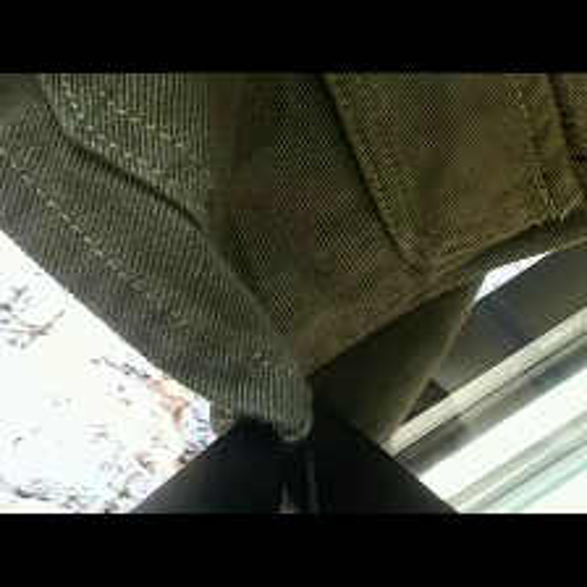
Operator: how far away is pixel (x=528, y=357) from pixel (x=493, y=415)
(in m) Reply in plain English.
Robot: The real-world distance between pixel (x=493, y=415) and pixel (x=528, y=357) is approximately 0.036 m.
Operator: I want to know how far pixel (x=512, y=417) is from pixel (x=538, y=271). (in m) Reply in plain English.
Robot: Taking depth into account, pixel (x=512, y=417) and pixel (x=538, y=271) are 0.086 m apart.
Operator: Which is at a greater distance from the camera, pixel (x=512, y=417) or pixel (x=538, y=271)? Reply in plain English.
Robot: Checking pixel (x=512, y=417) against pixel (x=538, y=271), the farther from the camera turns out to be pixel (x=512, y=417).
Operator: Taking depth into account, what's the distance between pixel (x=559, y=441) and pixel (x=522, y=347)? (in m) Reply in plain English.
Robot: The actual distance between pixel (x=559, y=441) and pixel (x=522, y=347) is close to 0.073 m.
Operator: i need the depth for pixel (x=522, y=347)
(in m) Reply in plain English.
Robot: The z-distance from the camera to pixel (x=522, y=347) is 0.302 m.
Operator: Tell me how far into the scene pixel (x=493, y=415) sits, measured from the camera. (in m) Reply in plain English.
Robot: Pixel (x=493, y=415) is at a depth of 0.322 m.
Operator: What's the depth of pixel (x=559, y=441) in this frame? (in m) Reply in plain English.
Robot: Pixel (x=559, y=441) appears at a camera distance of 0.338 m.
